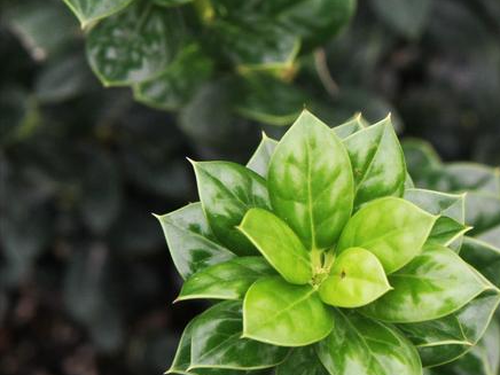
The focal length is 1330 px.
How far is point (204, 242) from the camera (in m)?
0.41
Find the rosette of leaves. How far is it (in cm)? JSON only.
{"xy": [335, 294], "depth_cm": 38.9}
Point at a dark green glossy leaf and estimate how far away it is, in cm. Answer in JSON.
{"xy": [311, 182], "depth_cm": 39.5}
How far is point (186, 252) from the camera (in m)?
0.41
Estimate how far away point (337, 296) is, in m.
0.39
